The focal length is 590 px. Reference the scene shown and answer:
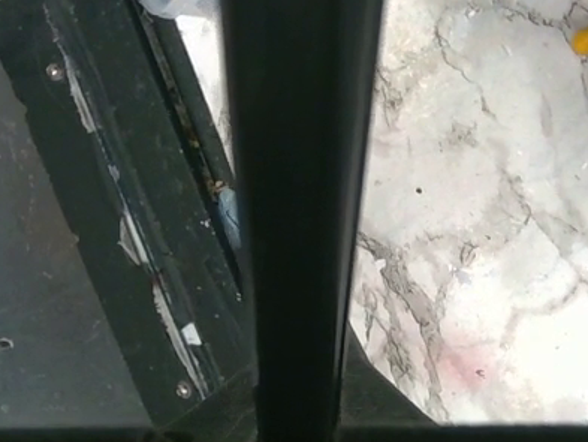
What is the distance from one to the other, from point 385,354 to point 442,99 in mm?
149

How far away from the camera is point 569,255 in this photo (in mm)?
282

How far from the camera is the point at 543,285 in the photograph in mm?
290

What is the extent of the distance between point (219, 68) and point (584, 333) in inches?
10.09

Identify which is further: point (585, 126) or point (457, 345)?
point (457, 345)

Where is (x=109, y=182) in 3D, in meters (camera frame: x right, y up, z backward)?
(-0.128, 0.027, -0.423)

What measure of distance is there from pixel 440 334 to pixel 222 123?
183mm

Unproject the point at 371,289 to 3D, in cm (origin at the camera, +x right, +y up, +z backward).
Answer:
(4.6, -4.0, -34.0)

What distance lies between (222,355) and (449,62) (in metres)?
0.242

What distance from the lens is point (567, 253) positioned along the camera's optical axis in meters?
0.282

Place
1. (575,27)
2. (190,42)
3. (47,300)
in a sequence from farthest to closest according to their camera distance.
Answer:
(47,300)
(190,42)
(575,27)

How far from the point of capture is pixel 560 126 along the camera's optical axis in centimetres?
27.4

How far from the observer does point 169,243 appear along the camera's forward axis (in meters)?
0.409

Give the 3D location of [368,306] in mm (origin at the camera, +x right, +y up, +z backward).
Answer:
(44, -50, -343)

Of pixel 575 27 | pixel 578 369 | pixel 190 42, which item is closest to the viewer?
pixel 575 27

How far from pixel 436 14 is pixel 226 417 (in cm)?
26.1

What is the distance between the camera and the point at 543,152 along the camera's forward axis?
280 millimetres

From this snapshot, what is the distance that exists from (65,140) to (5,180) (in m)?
0.079

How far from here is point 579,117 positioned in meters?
0.269

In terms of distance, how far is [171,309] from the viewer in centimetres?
41.9

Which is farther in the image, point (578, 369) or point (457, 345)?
point (457, 345)

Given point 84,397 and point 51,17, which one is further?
point 84,397

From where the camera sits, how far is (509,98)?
0.929 ft
